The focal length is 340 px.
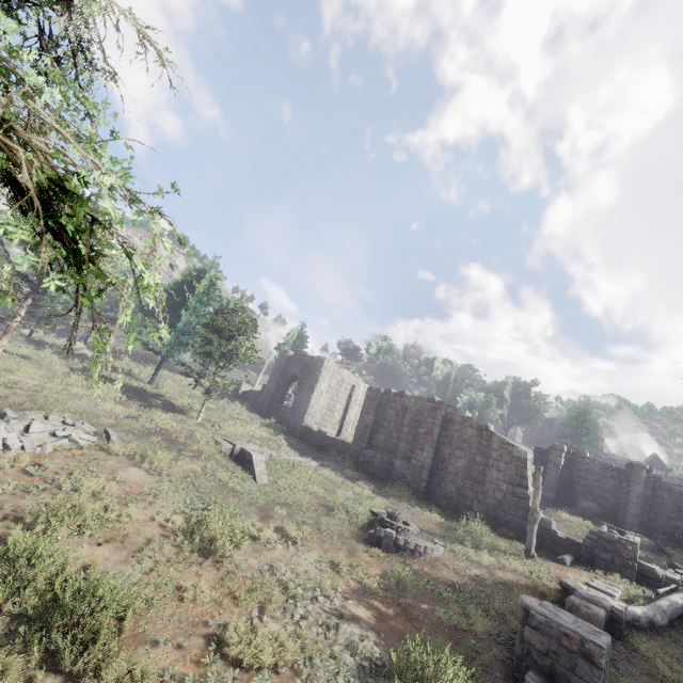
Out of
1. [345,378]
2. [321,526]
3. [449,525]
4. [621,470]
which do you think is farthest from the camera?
[345,378]

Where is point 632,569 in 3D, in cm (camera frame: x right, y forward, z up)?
(1146, 1345, -898)

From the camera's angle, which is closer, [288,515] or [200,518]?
[200,518]

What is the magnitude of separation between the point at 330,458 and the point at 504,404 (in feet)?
152

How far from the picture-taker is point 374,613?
28.1 feet

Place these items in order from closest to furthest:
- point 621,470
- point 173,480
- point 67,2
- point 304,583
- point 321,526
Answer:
point 67,2, point 304,583, point 173,480, point 321,526, point 621,470

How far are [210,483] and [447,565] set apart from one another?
30.0ft

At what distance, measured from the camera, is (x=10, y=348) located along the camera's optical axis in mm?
22375

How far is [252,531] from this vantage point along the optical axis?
34.5 ft

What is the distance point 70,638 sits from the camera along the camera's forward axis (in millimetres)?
5316

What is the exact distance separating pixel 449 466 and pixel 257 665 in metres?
15.9

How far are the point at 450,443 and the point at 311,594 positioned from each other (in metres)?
13.7

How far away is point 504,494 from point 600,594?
6897 mm

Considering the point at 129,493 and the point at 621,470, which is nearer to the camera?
the point at 129,493

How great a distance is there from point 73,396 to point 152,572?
1261 centimetres

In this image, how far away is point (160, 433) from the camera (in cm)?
1558

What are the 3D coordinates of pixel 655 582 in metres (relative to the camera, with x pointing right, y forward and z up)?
(12.12, 13.16, -9.28)

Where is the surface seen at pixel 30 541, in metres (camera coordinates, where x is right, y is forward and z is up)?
(-6.07, 6.66, -3.90)

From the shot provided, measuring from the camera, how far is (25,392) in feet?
49.1

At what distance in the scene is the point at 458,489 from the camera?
19031 millimetres

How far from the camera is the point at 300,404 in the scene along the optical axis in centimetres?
2827

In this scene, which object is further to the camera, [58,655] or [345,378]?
[345,378]

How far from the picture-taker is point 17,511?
25.2ft
